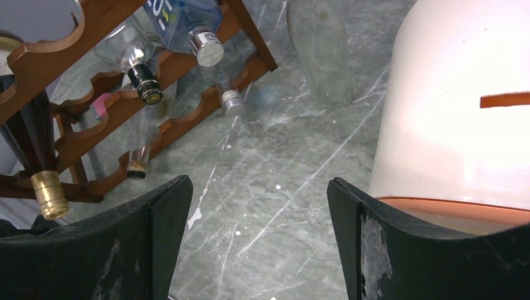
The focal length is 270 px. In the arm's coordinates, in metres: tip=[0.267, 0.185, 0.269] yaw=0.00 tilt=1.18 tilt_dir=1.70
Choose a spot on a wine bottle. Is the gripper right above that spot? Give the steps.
Wine bottle: at (26, 130)
Going straight down, the gripper lands at: (323, 211)
Error right in the picture ≈ -0.360 m
Error up in the picture ≈ 0.100 m
Picture right, in the arm's axes = (cos(yaw), sin(yaw)) = (cos(0.00), sin(0.00)) = (1.000, 0.000)
Picture up, in the arm's axes = (-sin(yaw), cos(yaw)) = (0.000, 1.000)
Move = error right × picture right + error up × picture up = -0.360 × (1.000, 0.000) + 0.100 × (0.000, 1.000) = (-0.360, 0.100) m
Goal = tip + move = (0.267, 0.185) + (-0.360, 0.100) = (-0.093, 0.285) m
Distance to move = √((-0.360)² + 0.100²) = 0.374 m
Lined up (within 0.02 m)? 0.374 ≥ 0.02, so no
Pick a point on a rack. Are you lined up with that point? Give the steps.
Rack: at (43, 59)
Going straight down, the gripper lands at: (323, 211)
Error right in the picture ≈ -0.238 m
Error up in the picture ≈ 0.139 m
Picture right, in the arm's axes = (cos(yaw), sin(yaw)) = (cos(0.00), sin(0.00)) = (1.000, 0.000)
Picture up, in the arm's axes = (-sin(yaw), cos(yaw)) = (0.000, 1.000)
Move = error right × picture right + error up × picture up = -0.238 × (1.000, 0.000) + 0.139 × (0.000, 1.000) = (-0.238, 0.139) m
Goal = tip + move = (0.267, 0.185) + (-0.238, 0.139) = (0.029, 0.324) m
Distance to move = √((-0.238)² + 0.139²) = 0.276 m
Lined up (within 0.02 m)? 0.276 ≥ 0.02, so no
